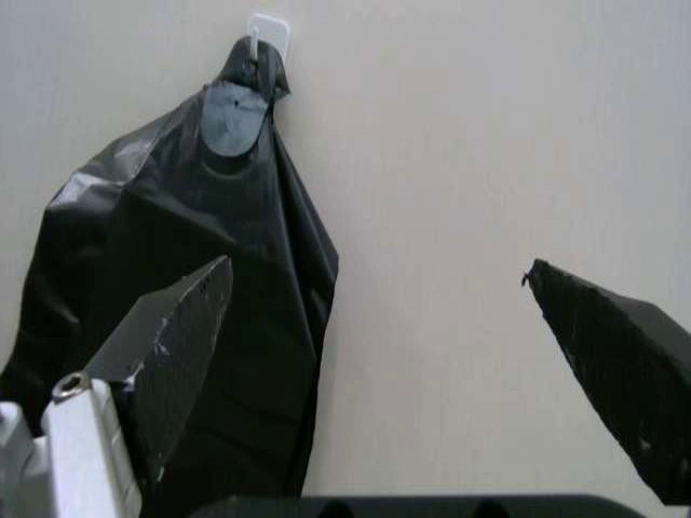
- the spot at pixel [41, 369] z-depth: 34.8 cm
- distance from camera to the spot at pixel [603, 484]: 38.4 cm
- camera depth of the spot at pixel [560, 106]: 39.3 cm
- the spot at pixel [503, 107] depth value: 39.8 cm
